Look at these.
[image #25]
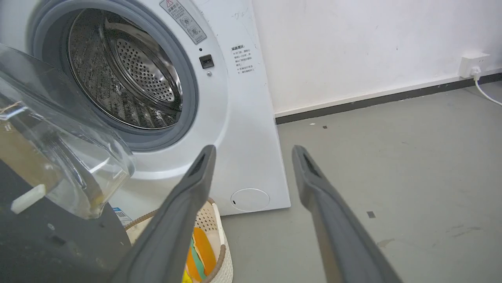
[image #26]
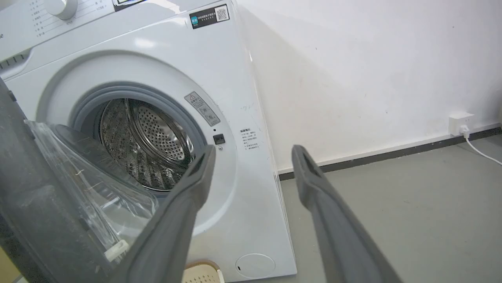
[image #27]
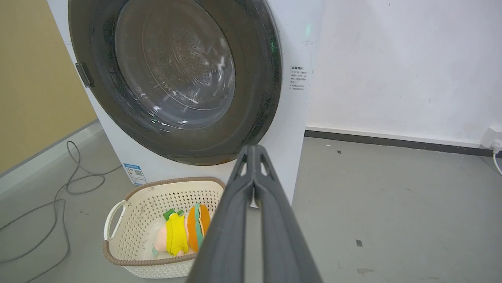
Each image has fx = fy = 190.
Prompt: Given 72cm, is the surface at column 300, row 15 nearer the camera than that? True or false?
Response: true

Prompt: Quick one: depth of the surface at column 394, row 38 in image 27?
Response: 70.7cm

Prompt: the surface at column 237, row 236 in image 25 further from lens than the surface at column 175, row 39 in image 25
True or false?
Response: true

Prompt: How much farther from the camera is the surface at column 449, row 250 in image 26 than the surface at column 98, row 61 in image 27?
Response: 6.8cm

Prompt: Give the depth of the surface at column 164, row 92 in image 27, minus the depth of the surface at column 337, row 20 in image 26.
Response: -22.5cm

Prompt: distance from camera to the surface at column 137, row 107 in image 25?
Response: 72.0cm

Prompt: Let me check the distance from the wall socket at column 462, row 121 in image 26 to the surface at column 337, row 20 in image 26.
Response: 78.4cm

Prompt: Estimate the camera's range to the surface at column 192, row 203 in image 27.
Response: 64.6cm

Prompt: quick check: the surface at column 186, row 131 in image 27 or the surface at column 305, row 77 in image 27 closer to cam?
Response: the surface at column 305, row 77 in image 27

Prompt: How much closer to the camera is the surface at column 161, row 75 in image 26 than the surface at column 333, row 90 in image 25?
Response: 50.7cm

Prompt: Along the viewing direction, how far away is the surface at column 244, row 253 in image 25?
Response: 53.6cm

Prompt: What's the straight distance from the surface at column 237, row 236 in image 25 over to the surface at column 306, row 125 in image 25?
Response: 61.1cm

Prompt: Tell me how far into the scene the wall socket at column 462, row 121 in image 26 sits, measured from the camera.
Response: 86.4cm

